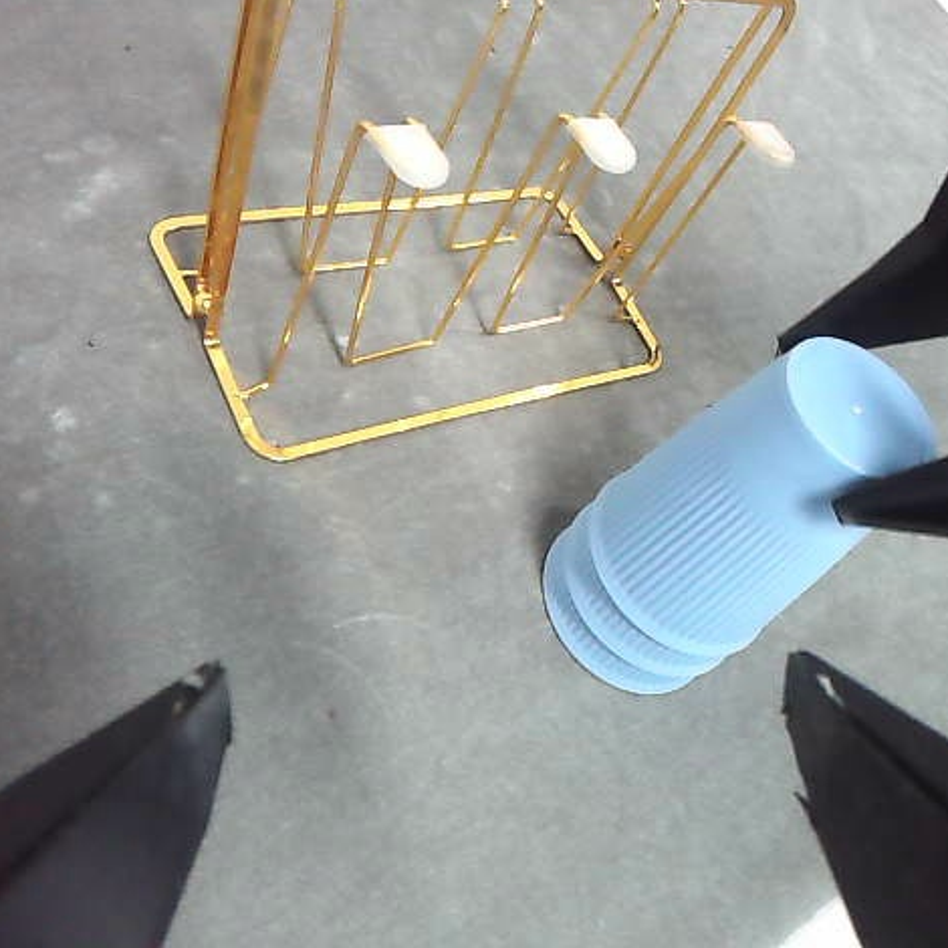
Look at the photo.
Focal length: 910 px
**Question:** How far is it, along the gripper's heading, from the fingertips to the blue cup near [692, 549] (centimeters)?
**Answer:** ~17.5 centimeters

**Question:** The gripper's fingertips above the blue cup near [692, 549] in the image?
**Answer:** no

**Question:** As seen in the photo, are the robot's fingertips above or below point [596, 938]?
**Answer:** above

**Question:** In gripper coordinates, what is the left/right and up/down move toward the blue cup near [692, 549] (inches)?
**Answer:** 2.4 inches right / 2.5 inches down

